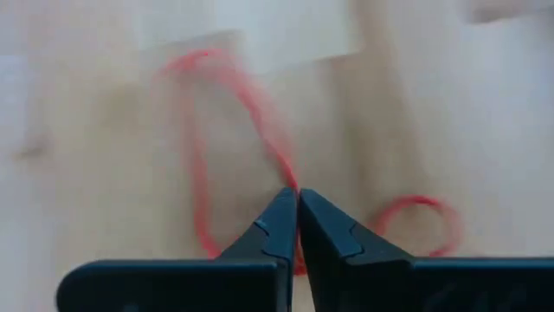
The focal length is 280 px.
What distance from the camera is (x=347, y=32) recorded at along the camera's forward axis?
3.96 inches

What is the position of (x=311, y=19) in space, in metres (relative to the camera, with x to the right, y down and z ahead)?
(0.013, -0.049, 0.101)

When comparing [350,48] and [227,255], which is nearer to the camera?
[227,255]

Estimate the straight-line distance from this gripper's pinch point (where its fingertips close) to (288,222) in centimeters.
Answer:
3.4

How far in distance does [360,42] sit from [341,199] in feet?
0.185

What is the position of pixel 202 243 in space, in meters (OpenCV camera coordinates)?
(-0.026, 0.033, 0.103)

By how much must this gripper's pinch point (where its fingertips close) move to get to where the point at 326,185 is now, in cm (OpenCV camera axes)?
(0.8, -0.8, -0.9)

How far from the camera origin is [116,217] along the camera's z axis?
0.343 ft

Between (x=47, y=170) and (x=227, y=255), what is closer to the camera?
(x=227, y=255)

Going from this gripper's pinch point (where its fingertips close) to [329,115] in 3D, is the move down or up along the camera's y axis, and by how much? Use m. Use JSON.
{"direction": "up", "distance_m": 0.032}

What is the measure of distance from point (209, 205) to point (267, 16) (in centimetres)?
7.2

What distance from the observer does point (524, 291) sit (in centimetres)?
3.5

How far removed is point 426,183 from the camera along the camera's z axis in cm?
10.0

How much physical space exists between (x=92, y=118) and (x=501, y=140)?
0.485ft

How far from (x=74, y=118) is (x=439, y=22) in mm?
137

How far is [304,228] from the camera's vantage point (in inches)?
3.60

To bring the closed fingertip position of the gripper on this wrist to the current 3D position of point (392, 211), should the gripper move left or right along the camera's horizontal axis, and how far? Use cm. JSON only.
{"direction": "right", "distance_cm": 3.1}

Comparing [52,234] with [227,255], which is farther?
[52,234]

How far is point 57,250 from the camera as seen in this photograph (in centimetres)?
10.6

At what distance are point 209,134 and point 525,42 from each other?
0.115 meters

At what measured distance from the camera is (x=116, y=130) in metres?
0.103

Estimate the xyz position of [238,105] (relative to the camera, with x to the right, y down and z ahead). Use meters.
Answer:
(-0.013, -0.018, 0.101)

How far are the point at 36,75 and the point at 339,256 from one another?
0.410ft

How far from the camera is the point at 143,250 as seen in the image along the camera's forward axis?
0.105m

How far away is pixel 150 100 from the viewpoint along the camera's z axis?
4.05 inches
